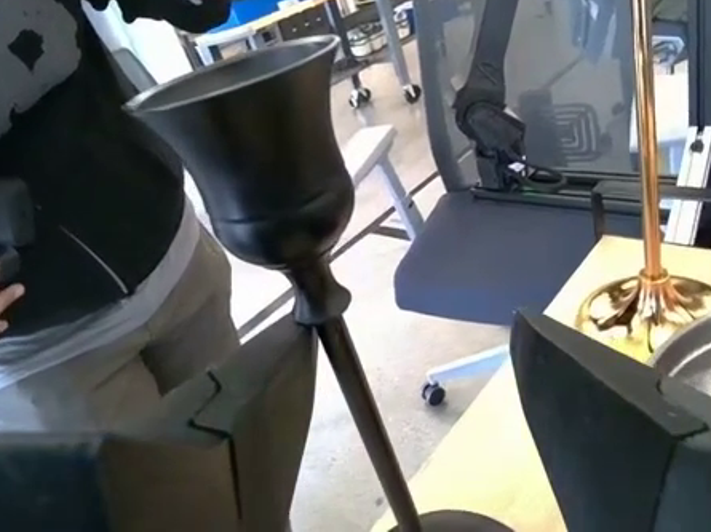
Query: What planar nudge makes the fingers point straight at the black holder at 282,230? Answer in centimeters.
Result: Left 2.5 cm, up 2.7 cm
